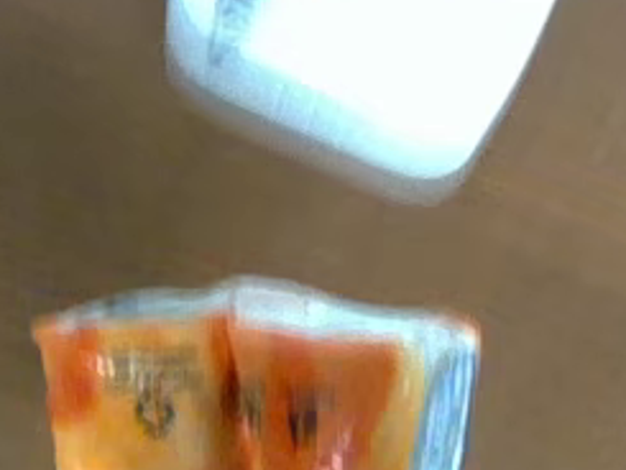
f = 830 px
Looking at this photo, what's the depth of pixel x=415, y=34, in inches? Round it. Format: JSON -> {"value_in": 8}
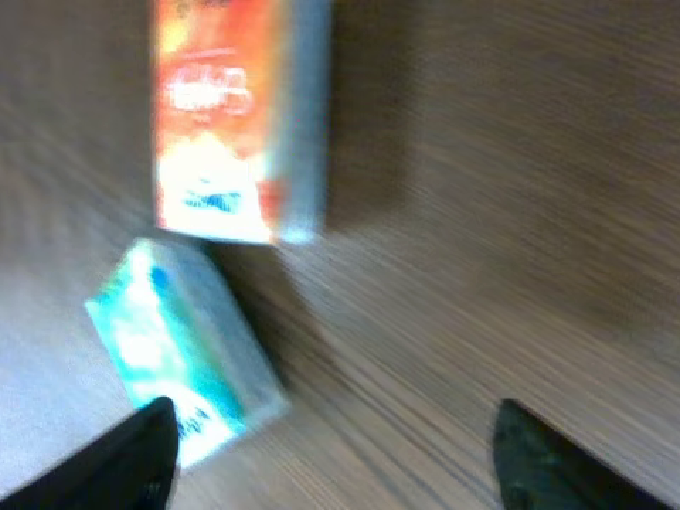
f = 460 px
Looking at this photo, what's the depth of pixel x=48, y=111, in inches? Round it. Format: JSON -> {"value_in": 9}
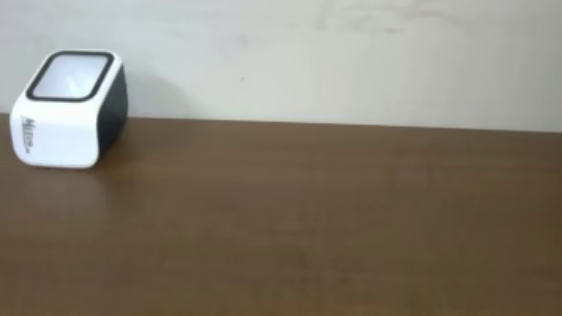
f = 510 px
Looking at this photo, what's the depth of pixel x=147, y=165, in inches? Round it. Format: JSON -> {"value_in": 21}
